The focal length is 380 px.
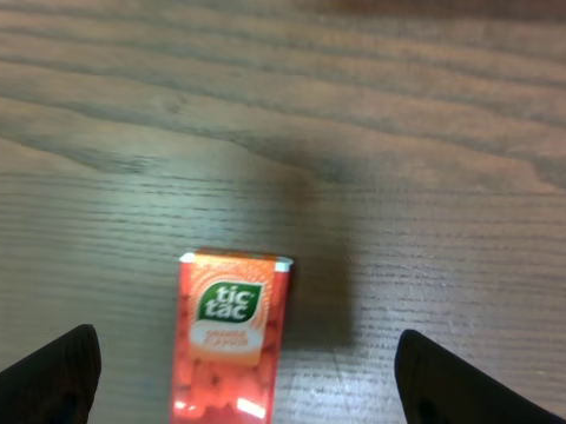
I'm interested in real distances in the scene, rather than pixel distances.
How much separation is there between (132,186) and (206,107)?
0.137ft

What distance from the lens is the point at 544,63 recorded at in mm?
152

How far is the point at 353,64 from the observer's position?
0.482 ft

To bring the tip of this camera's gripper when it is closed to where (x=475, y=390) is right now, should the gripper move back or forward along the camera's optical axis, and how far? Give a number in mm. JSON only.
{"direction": "back", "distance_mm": 25}

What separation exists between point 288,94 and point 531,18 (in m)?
0.093

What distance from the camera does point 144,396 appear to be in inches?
5.64

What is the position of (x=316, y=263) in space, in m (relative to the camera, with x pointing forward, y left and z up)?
(0.147, -0.012, -0.019)

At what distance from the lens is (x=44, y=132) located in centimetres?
14.0

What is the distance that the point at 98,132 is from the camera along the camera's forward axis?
0.141 meters

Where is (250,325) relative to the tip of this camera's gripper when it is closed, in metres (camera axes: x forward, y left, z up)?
(0.038, 0.001, -0.004)

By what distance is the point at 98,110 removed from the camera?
141 millimetres

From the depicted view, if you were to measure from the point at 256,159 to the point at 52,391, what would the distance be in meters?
0.099

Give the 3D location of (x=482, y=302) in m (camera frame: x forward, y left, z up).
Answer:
(0.151, -0.074, -0.034)

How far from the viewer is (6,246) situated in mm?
139

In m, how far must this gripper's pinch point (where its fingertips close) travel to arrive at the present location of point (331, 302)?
0.060

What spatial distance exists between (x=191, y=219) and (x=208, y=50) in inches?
2.57

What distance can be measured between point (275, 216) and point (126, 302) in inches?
2.62

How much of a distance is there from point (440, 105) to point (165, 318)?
0.432 feet

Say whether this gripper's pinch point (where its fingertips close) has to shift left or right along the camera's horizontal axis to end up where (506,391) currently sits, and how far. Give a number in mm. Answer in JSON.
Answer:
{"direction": "right", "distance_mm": 49}

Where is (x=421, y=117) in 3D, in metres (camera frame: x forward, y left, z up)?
(0.149, -0.051, 0.035)

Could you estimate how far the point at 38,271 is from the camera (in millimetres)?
140

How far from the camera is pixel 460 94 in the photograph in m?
0.150
